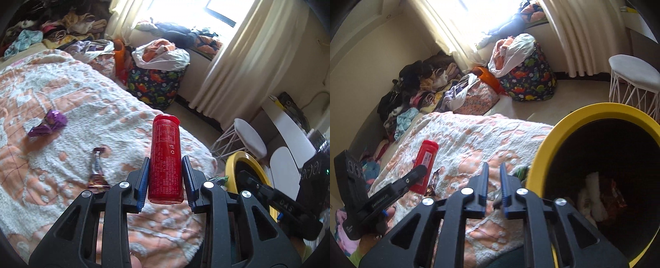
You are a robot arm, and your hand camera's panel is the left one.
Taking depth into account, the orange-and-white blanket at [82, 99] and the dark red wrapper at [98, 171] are 16.5 cm apart.
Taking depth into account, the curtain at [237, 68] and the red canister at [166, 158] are 123.0 cm apart.
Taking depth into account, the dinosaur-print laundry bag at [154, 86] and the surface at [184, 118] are 48.1 cm apart.
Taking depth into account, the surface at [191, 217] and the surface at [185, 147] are 15.0 cm apart.
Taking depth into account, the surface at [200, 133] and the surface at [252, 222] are 128.2 cm apart.
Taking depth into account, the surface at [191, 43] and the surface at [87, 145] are 134.5 cm apart.
